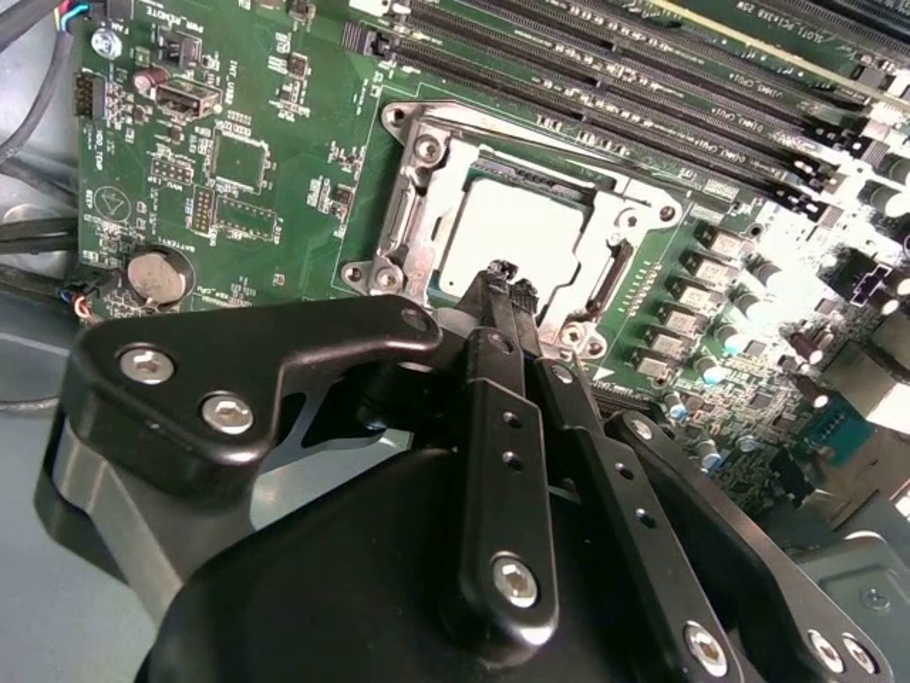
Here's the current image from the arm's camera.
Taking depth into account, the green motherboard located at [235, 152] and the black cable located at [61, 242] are 0.084 metres apart.
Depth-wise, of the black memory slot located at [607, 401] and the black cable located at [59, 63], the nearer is the black cable.
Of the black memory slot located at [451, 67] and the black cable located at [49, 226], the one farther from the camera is the black cable.
